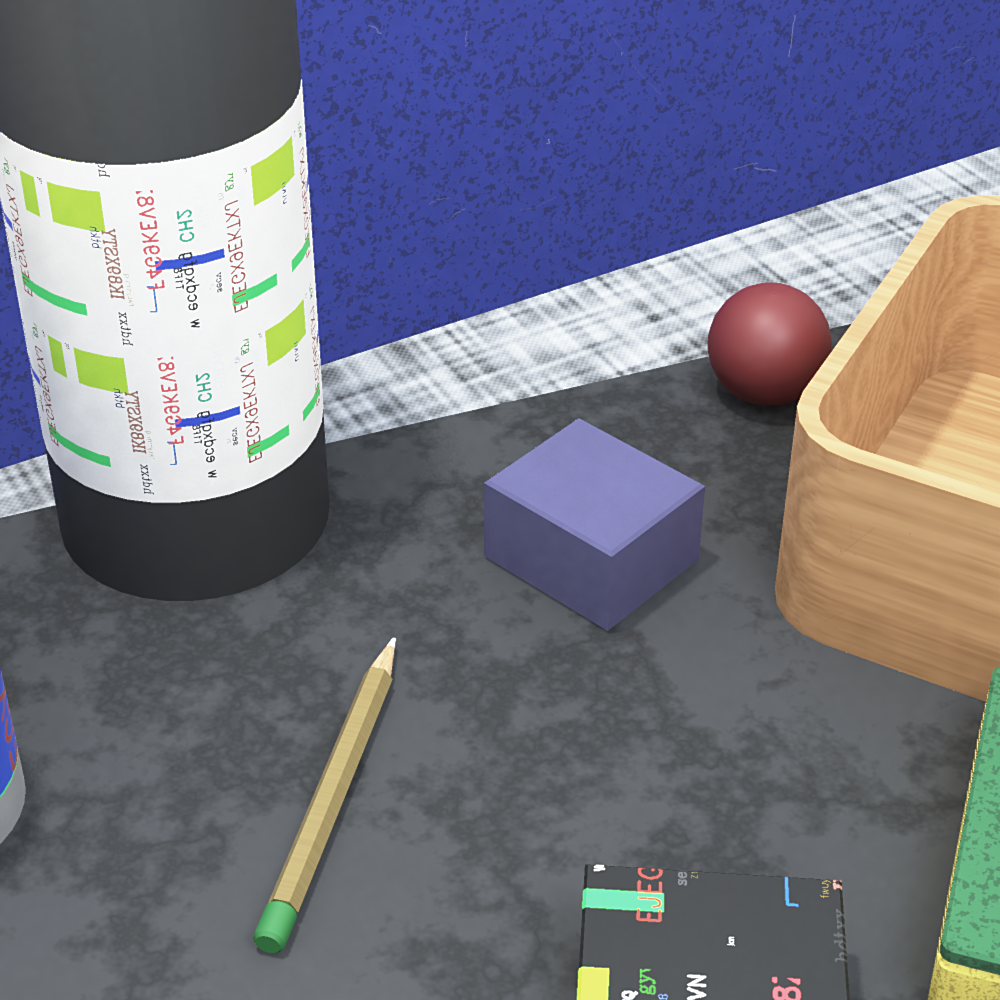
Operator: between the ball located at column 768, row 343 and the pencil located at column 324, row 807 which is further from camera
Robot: The ball
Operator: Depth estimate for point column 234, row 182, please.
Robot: 0.538 m
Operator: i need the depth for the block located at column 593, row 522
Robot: 0.602 m
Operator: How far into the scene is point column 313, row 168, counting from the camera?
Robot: 1.068 m
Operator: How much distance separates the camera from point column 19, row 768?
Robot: 0.553 m
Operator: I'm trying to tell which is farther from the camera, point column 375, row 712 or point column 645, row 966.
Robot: Point column 375, row 712
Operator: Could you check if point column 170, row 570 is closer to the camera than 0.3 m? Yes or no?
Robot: No
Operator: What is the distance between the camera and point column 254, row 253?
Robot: 0.555 m
